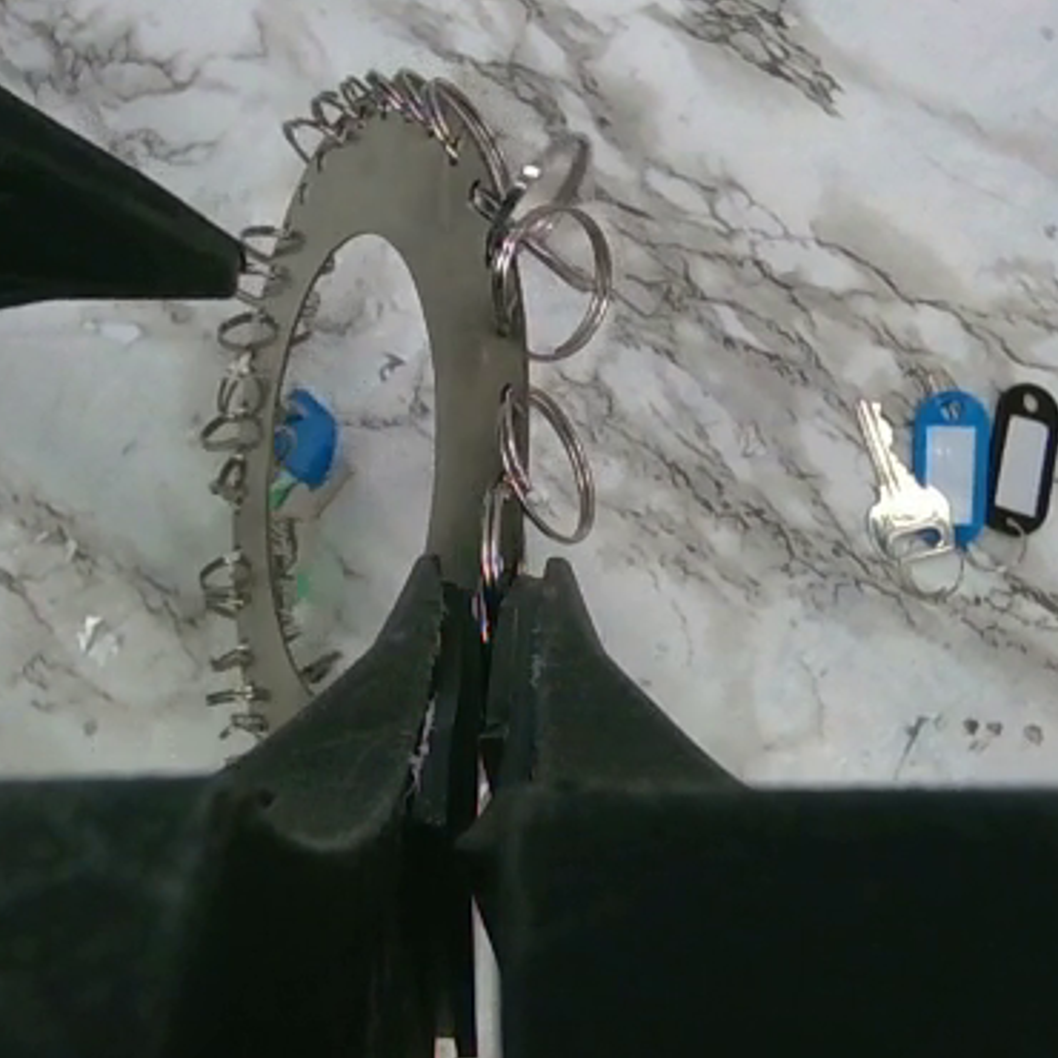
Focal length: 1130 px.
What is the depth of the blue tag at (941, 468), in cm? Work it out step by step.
Real size: about 2.2 cm
Edge pixels: (913, 468), (987, 468)
Apparent size = 987 - 913 = 74 px
Depth = focal length * real size / apparent size = 1130 * 2.2 / 74 = 33.6 cm
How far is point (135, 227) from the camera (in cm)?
16.4
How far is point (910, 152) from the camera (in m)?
0.37
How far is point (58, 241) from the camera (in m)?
0.17
